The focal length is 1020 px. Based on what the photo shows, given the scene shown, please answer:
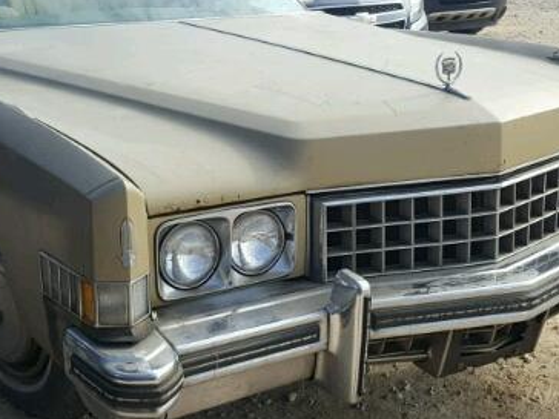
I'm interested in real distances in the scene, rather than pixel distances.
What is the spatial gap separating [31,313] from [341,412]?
1.13 meters

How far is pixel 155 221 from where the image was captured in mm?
2428

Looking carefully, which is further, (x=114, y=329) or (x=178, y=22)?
(x=178, y=22)

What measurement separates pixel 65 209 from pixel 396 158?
880 millimetres

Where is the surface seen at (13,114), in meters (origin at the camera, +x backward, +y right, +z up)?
(-2.79, -0.74, 0.26)

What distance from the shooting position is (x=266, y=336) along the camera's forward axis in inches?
97.1

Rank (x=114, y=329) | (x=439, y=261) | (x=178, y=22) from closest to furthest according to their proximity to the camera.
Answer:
(x=114, y=329)
(x=439, y=261)
(x=178, y=22)

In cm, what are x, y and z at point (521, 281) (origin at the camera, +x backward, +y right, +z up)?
(-277, 65, -19)

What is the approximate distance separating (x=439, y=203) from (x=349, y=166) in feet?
0.96

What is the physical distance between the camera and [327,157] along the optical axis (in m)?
2.62

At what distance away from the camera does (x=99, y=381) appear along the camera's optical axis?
234 cm

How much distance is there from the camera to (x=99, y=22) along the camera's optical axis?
4.05 m

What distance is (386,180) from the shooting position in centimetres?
268

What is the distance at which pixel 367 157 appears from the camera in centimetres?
266

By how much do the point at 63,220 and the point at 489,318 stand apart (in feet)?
3.76

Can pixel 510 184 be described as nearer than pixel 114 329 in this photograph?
No

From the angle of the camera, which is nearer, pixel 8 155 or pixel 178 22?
pixel 8 155

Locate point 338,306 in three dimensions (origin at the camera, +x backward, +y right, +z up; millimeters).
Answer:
(-2539, 146, -241)

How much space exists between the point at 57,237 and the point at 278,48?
150 centimetres

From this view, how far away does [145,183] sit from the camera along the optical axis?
2425mm

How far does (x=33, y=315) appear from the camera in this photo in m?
2.63

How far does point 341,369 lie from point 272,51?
1.40 metres

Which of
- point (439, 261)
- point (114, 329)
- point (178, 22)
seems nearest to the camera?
point (114, 329)
